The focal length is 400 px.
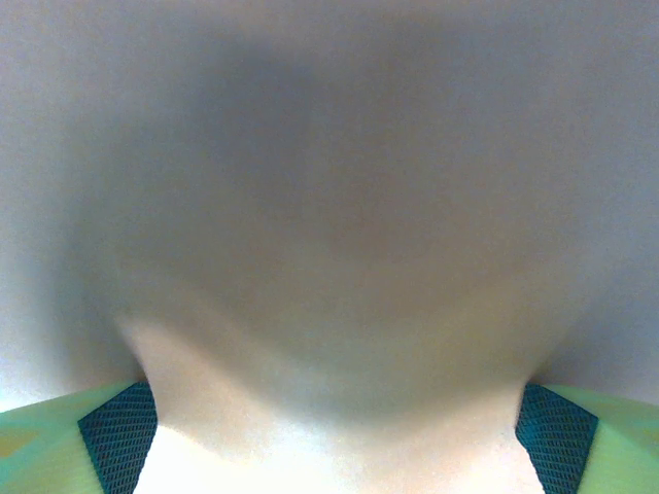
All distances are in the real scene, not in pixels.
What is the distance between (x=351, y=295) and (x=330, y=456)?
4.4cm

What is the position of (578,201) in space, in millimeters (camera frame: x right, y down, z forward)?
(46, -9, 74)

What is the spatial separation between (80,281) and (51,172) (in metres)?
0.022

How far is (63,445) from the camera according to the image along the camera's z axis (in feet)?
0.210

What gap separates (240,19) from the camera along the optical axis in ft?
0.210

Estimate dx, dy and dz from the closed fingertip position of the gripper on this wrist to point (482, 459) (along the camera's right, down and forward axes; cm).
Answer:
(3.5, 1.6, 0.4)

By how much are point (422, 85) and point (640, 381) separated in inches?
3.16

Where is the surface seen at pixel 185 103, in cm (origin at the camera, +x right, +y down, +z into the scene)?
(-2.5, -2.5, 6.9)

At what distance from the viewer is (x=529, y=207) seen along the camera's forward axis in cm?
7.4

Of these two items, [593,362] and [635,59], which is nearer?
[635,59]

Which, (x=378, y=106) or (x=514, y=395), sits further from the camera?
(x=514, y=395)

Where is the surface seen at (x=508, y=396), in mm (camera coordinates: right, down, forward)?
(40, 33, 90)

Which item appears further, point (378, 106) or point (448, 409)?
point (448, 409)

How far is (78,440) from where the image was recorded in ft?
0.221

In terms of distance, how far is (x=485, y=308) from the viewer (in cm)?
8.2

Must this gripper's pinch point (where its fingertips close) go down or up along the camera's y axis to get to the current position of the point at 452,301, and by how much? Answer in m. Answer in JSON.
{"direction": "up", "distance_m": 0.024}

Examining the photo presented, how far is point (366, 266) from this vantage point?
0.260 feet

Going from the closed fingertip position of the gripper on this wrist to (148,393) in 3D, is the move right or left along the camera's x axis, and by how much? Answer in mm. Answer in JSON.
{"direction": "left", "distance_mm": 43}

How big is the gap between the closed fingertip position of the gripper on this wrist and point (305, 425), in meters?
0.010

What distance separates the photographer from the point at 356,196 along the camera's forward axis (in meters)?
0.074

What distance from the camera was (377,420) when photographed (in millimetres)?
93

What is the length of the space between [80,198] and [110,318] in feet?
0.085

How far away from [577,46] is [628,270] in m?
0.044

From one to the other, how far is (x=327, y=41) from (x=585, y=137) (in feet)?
0.155

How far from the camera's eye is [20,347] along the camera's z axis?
0.088m
